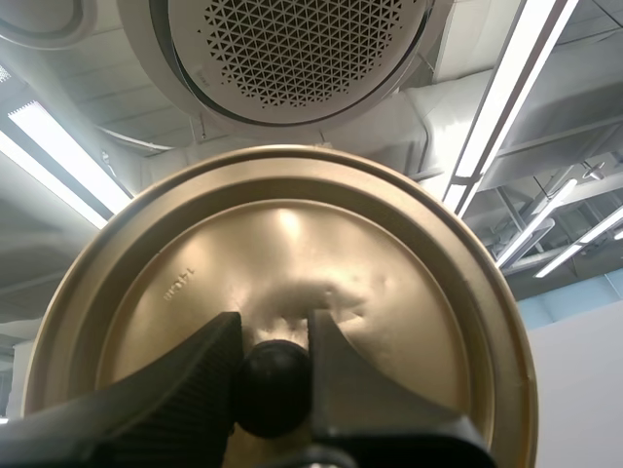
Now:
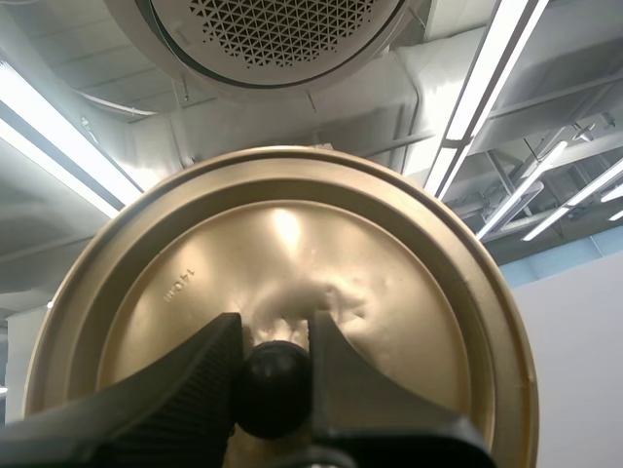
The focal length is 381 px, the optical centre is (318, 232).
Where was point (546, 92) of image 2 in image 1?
[554, 131]
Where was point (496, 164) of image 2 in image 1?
[506, 200]
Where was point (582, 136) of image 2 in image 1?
[592, 175]
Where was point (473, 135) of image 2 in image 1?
[482, 172]
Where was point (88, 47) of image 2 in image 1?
[112, 86]
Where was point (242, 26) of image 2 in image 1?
[259, 70]
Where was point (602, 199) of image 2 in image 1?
[615, 236]
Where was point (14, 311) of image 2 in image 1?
[21, 339]
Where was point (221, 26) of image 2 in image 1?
[239, 70]
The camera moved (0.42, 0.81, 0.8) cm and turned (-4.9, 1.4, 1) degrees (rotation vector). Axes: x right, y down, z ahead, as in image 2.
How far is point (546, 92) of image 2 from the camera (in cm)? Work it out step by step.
In image 1: (554, 131)
Lens distortion: small
Corrected for the turn = (554, 131) rotated by (4.9, -1.4, -1) degrees = (545, 93)
Disparity in x = 545 - 546 = -1 px, too small to triangulate
Estimated depth ≈ 234.4 cm
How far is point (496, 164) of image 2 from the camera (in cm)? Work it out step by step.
In image 1: (506, 200)
Lens distortion: small
Corrected for the turn = (506, 200) rotated by (4.9, -1.4, -1) degrees = (496, 164)
Disparity in x = 496 - 496 = 0 px, too small to triangulate
Estimated depth ≈ 415.7 cm
